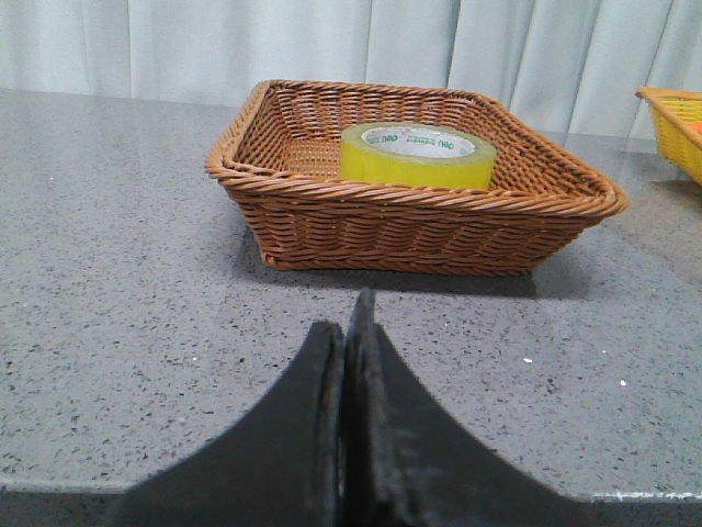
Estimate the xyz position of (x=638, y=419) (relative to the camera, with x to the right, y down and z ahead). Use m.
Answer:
(0.124, 0.078, 0.234)

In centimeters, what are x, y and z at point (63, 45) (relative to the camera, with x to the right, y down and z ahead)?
(-37.6, -25.1, 70.5)

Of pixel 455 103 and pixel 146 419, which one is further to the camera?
pixel 455 103

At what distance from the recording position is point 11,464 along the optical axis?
0.186 m

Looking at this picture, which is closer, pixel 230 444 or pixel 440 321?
pixel 230 444

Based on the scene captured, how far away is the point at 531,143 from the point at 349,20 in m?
0.383

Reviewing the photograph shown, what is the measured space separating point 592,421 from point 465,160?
176 millimetres

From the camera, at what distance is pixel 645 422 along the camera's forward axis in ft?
0.764

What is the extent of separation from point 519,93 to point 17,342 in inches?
27.46

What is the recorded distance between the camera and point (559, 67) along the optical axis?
761 mm

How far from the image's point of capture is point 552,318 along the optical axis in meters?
0.304

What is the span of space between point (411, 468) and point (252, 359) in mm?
193

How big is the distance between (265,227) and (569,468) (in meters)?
0.189

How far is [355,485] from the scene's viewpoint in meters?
0.079

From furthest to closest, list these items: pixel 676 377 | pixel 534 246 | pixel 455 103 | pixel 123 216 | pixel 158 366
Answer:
pixel 455 103 → pixel 123 216 → pixel 534 246 → pixel 676 377 → pixel 158 366

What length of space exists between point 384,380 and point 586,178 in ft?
0.970

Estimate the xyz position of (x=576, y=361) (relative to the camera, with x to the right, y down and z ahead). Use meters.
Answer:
(0.111, 0.061, 0.269)

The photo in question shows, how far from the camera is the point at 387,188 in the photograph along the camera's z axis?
0.278m

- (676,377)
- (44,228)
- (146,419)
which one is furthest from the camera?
(44,228)

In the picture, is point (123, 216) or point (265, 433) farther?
point (123, 216)

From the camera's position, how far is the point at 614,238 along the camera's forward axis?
42.3 centimetres

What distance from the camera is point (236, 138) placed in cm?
34.7

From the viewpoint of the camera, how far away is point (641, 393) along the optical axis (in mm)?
251
